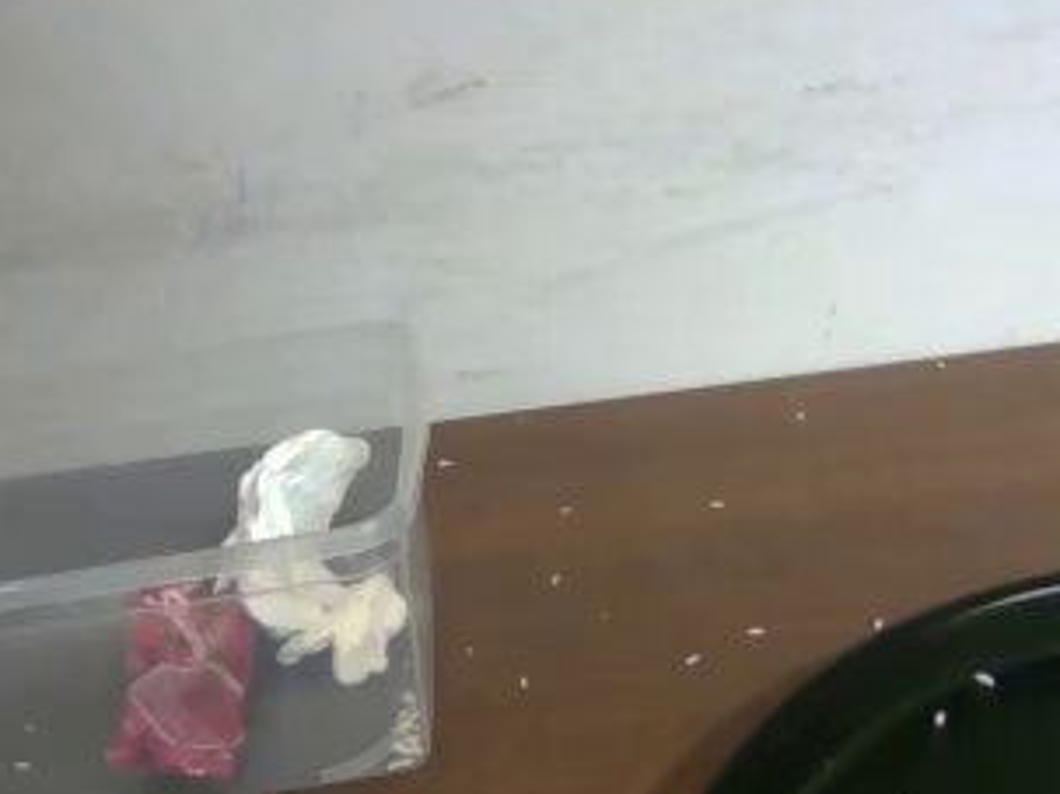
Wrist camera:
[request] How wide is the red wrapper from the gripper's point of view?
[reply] Close to 34 millimetres.
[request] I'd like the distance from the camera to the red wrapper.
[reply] Roughly 326 millimetres from the viewpoint.
